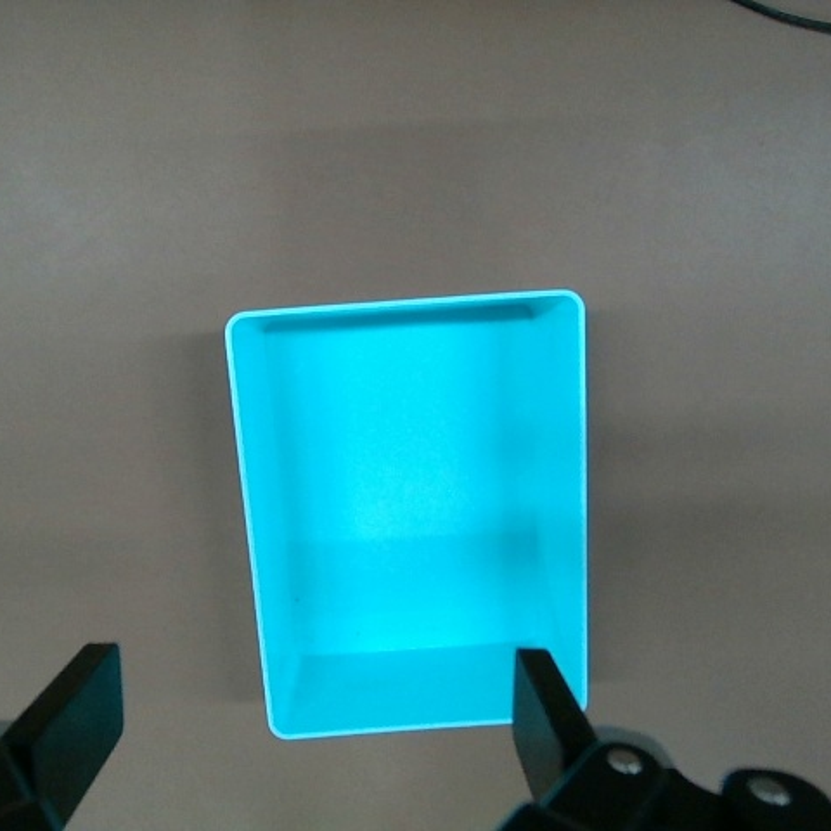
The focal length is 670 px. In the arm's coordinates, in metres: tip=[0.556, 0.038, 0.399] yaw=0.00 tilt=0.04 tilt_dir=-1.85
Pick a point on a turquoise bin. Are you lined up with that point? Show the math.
Turquoise bin: pixel (411, 431)
Going straight down, the gripper lands at: (355, 416)
Error right in the picture ~ 0.044 m
Error up in the picture ~ -0.013 m
Picture right, in the arm's axes = (cos(yaw), sin(yaw)) = (cos(0.00), sin(0.00)) = (1.000, 0.000)
Picture up, in the arm's axes = (-sin(yaw), cos(yaw)) = (0.000, 1.000)
Move = error right * picture right + error up * picture up = 0.044 * (1.000, 0.000) + (-0.013) * (0.000, 1.000) = (0.044, -0.013) m
New position = tip + move = (0.556, 0.038) + (0.044, -0.013) = (0.600, 0.025) m
Length of the move = sqrt(0.044**2 + (-0.013)**2) = 0.046 m
Lined up (within 0.02 m)? 0.046 >= 0.02, so no
